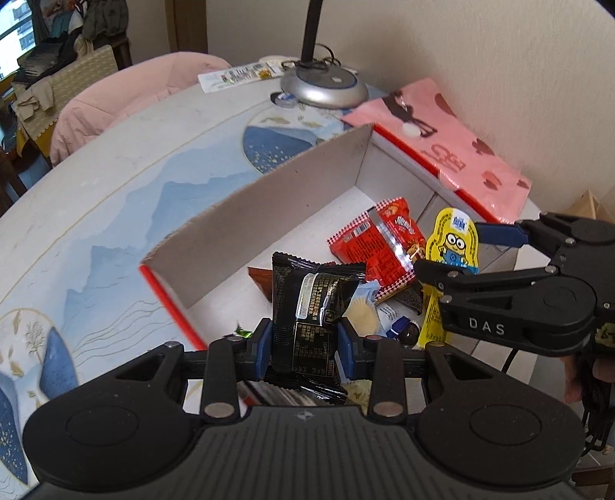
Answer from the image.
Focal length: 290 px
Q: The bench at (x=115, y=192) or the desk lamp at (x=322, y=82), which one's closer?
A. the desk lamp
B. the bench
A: B
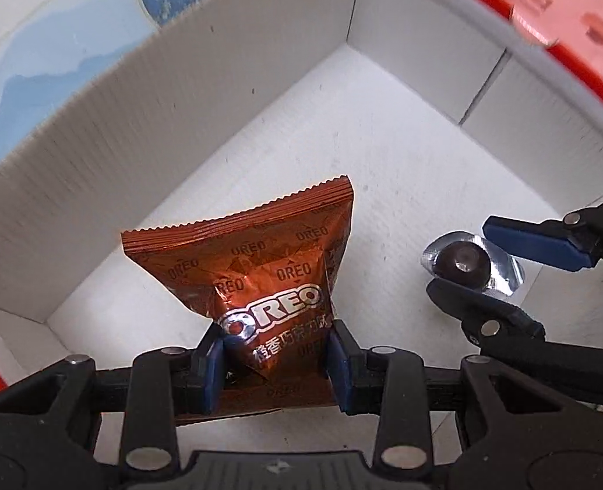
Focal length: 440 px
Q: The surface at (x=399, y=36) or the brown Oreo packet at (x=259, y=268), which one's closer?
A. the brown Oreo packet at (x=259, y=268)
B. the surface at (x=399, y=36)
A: A
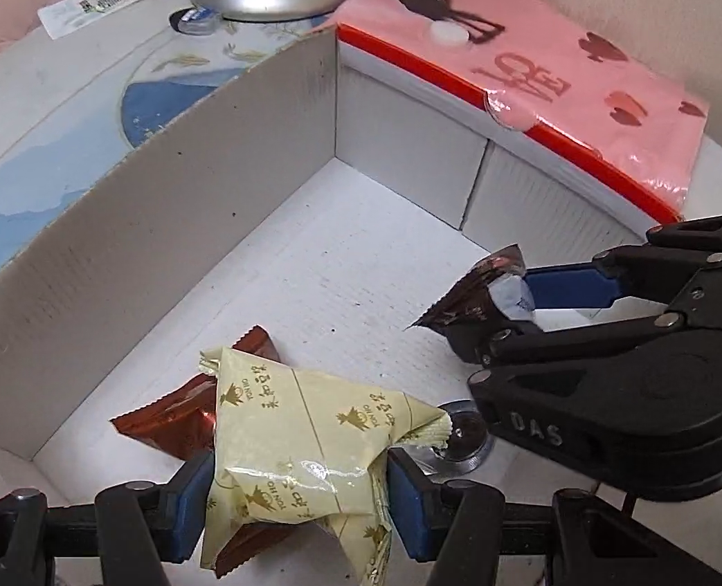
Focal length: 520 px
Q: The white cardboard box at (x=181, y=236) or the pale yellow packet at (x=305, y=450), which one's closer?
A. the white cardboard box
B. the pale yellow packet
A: B
